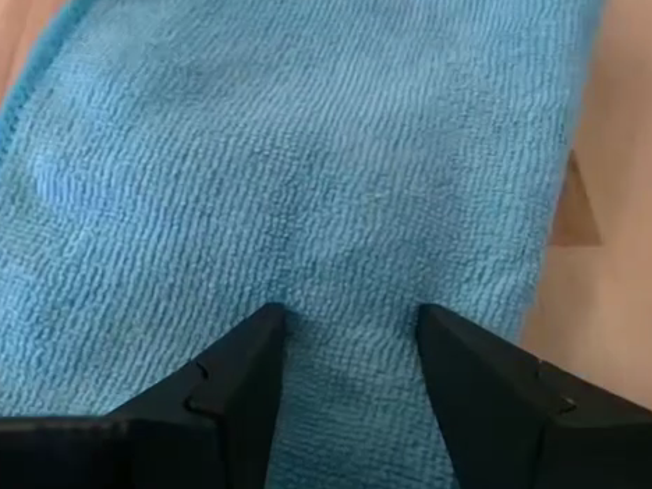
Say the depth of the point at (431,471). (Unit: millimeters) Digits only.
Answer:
96
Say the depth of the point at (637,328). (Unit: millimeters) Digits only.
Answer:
114
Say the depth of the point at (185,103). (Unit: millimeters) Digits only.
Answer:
124
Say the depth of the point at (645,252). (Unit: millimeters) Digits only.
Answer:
122
